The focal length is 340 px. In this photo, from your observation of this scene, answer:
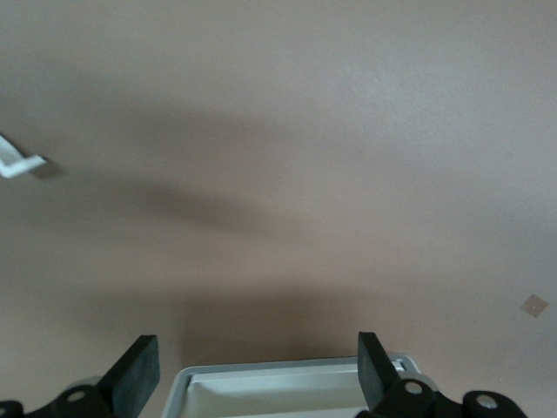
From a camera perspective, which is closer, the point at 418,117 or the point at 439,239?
the point at 418,117

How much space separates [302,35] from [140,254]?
0.888 feet

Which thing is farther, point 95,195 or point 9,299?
point 9,299

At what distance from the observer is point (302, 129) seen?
326 mm

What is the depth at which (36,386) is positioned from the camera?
1.324 ft

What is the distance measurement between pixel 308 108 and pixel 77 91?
21.2cm

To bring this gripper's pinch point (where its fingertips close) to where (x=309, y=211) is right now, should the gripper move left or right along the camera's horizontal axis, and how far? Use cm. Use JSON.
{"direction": "right", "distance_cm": 4.0}

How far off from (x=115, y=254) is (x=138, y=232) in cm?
3.8

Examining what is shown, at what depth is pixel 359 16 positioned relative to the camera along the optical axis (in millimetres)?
298

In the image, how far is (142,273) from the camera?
1.197 feet

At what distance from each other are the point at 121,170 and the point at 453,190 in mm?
341

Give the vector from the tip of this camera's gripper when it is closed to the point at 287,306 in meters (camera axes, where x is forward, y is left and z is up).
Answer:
(0.225, -0.018, -0.045)

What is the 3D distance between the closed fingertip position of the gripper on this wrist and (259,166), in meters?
0.203

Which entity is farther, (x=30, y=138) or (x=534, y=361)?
(x=534, y=361)

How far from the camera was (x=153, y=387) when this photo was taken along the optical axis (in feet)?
0.477

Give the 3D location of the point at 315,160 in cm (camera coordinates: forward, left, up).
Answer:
(33.7, -3.4, 5.2)

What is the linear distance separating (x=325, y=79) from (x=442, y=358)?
1.208 feet

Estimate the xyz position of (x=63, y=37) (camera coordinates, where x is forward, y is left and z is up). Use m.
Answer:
(0.289, 0.188, 0.152)

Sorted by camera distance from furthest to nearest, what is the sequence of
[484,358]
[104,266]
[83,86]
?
[484,358] → [104,266] → [83,86]

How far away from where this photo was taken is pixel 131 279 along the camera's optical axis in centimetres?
36.6

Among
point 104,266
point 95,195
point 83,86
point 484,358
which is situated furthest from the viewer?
point 484,358

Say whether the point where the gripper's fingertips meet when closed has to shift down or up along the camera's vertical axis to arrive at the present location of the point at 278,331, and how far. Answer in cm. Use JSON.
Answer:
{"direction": "down", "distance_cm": 7.8}

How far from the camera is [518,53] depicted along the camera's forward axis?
0.316 m

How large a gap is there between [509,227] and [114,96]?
1.416 ft

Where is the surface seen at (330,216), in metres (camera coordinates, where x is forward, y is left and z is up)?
(0.357, -0.052, -0.004)

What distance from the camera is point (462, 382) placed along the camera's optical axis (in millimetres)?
441

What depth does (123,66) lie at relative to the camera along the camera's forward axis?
299 millimetres
